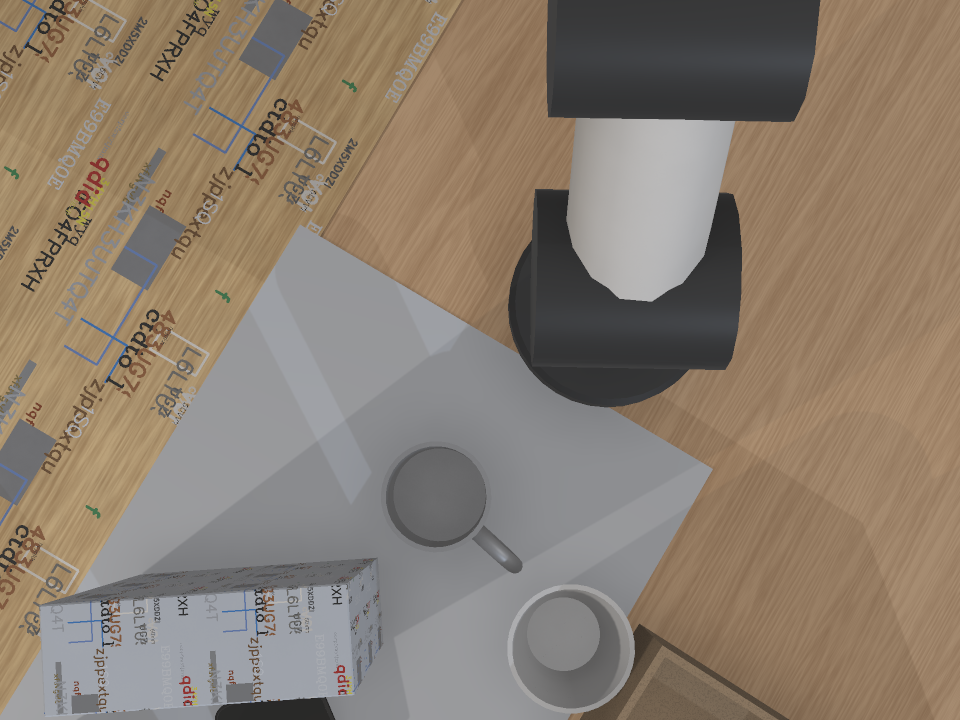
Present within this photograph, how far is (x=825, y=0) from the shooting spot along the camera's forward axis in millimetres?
981

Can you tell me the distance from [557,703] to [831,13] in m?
0.49

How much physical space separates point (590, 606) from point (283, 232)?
95.7cm

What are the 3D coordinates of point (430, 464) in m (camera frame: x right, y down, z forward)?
(-0.033, 0.069, 0.952)

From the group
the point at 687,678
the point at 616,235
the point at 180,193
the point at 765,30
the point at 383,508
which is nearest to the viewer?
the point at 765,30

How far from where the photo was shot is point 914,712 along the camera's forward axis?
3.098ft

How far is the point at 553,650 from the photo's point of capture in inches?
37.10

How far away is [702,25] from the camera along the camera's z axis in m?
0.60

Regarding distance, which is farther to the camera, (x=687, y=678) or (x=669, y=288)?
(x=687, y=678)

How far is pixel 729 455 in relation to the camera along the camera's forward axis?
0.96 m

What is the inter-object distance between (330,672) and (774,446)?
36.9 cm

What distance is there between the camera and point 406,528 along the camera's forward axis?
93.9 cm

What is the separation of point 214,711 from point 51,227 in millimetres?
991

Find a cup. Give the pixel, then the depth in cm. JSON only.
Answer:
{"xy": [571, 648], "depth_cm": 94.3}

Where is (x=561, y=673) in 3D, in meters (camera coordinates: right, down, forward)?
(0.053, 0.203, 0.936)

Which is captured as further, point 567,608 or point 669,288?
point 567,608

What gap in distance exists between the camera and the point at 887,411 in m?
0.96

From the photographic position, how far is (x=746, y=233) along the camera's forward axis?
38.14 inches
